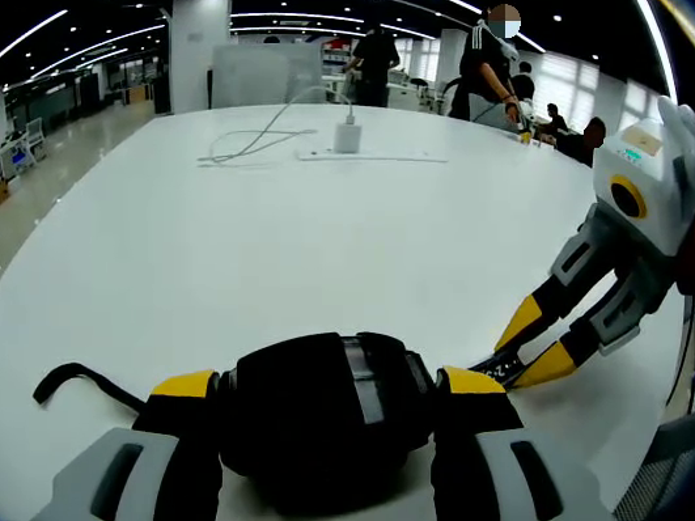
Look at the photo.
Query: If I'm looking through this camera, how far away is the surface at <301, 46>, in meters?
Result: 0.850
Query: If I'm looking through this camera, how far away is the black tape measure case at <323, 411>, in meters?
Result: 0.075
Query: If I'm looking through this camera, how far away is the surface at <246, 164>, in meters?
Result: 0.399
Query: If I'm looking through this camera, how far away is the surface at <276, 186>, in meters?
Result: 0.346
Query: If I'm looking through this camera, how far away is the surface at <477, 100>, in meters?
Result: 1.142
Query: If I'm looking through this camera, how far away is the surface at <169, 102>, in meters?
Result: 3.051
